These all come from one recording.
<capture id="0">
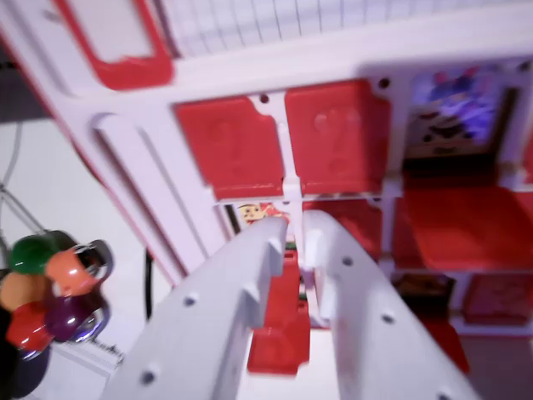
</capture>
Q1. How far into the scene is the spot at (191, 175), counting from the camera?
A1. 101 mm

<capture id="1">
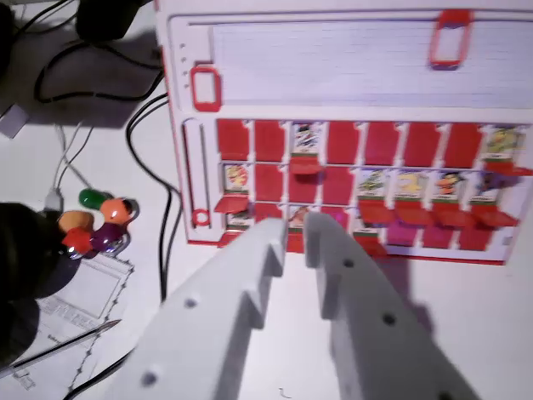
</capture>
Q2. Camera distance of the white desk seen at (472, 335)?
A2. 263 mm

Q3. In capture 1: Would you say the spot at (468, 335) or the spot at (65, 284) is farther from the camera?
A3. The spot at (65, 284)

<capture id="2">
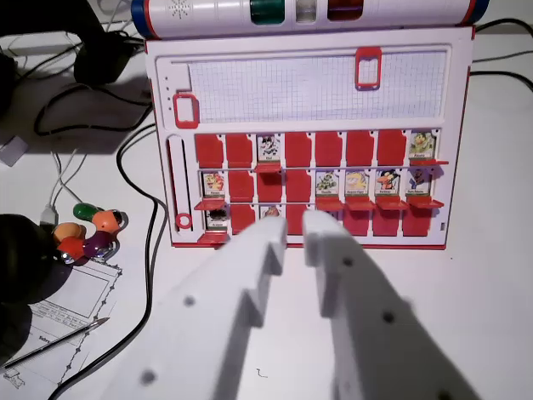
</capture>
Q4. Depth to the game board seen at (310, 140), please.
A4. 303 mm

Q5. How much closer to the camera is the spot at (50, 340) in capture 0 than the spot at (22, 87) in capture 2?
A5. 355 mm

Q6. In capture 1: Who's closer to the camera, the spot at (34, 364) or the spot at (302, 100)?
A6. The spot at (302, 100)

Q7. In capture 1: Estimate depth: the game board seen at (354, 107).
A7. 234 mm

